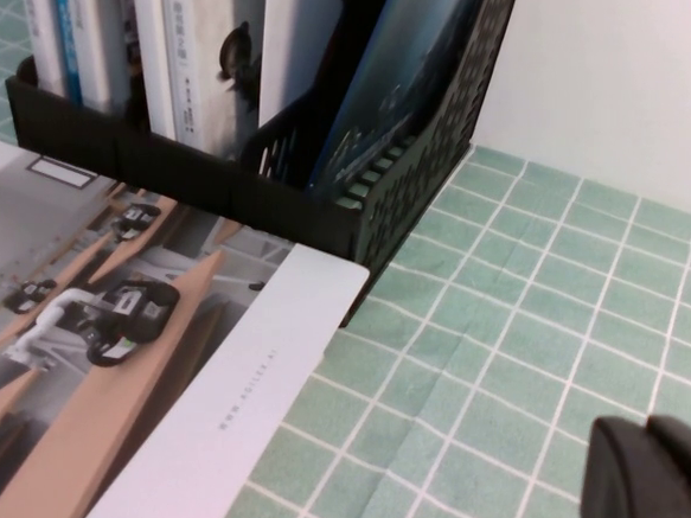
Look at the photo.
Input: depth of the book holder at (216,178)
Answer in inches. Just the number.
Output: 16.5
Input: How much distance separates the camera from point (360,327)? Answer in inches. Just the number.
Output: 17.5
Input: Give an estimate of the distance between point (330,273) and the book holder at (216,178). Answer in inches. Just the number.
Output: 3.4
Input: how far away is point (616,383) from the camera in this shot
Answer in inches. Just the number.
Output: 17.1
